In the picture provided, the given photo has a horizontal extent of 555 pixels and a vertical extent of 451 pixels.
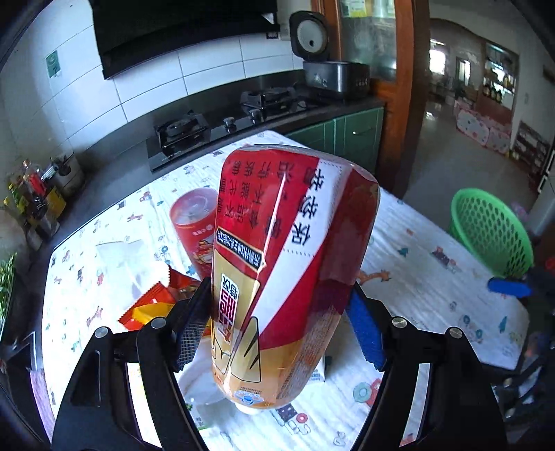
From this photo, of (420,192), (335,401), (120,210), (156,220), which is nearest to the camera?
(335,401)

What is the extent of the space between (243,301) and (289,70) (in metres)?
1.358

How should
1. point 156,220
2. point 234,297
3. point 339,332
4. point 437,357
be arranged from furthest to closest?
point 156,220 > point 339,332 > point 234,297 > point 437,357

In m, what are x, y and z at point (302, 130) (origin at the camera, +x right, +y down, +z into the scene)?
(0.086, -0.342, 0.727)

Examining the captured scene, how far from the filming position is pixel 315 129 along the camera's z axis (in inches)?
29.81

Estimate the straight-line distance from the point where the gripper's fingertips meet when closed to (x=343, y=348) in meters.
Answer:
0.133

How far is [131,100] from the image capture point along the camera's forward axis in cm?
69.1

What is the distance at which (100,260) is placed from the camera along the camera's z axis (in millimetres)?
314

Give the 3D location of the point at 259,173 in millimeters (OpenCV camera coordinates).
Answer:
(-7, -18, 74)

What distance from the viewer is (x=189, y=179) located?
0.455m

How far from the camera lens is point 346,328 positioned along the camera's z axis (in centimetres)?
20.7

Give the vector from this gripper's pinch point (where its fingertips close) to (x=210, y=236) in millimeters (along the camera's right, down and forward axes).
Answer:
(-65, -23, 66)

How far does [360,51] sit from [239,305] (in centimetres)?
136.8

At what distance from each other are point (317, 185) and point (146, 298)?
0.171 metres

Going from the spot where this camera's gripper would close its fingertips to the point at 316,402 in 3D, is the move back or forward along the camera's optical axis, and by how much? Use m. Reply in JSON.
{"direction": "forward", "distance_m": 0.023}

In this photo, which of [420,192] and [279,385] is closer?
[279,385]

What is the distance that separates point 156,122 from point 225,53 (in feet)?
1.604

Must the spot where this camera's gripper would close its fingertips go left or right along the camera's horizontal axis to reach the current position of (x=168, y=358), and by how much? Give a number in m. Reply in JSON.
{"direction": "left", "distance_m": 0.040}

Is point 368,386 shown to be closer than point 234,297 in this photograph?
No

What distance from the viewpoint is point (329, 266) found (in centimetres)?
7.6

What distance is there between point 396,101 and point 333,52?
1.651 feet

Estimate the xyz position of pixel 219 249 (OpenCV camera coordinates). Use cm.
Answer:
(-2.6, 1.1, 9.0)

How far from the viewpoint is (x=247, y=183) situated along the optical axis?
0.077m

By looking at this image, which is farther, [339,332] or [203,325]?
[339,332]

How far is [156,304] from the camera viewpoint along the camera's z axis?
0.144 meters

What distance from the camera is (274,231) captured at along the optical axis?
0.237ft

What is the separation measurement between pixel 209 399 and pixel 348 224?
192 millimetres
